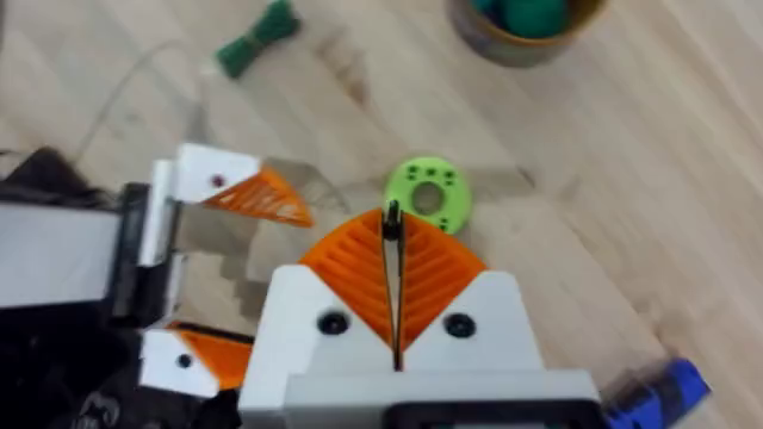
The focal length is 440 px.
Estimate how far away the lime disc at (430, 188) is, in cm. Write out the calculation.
True span ~ 9.1 cm
Edges: (393, 170), (470, 208)
Span in pixels = sqrt((470 - 393)**2 + (208 - 170)**2) = 86 px
Distance = focal length * true span / span in pixels = 440 * 9.1 / 86 = 46.6 cm
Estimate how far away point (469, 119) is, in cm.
47.1
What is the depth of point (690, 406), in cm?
45.3
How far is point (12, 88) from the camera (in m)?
0.473
